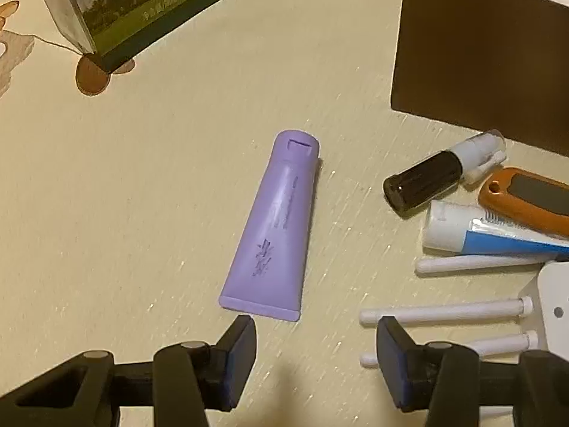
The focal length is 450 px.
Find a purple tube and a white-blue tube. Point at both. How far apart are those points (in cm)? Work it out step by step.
Purple tube: at (265, 278), depth ≈ 25.0 cm
White-blue tube: at (461, 229), depth ≈ 24.0 cm
Offset across the image ≈ 11.3 cm
Depth offset = 25.0 - 24.0 = 1.0 cm
Total distance = sqrt(offset across the image^2 + depth offset^2) = sqrt(11.3^2 + 1.0^2) = 11.3 cm
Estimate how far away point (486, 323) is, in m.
0.24
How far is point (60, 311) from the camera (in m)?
0.25
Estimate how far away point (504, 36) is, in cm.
22.9
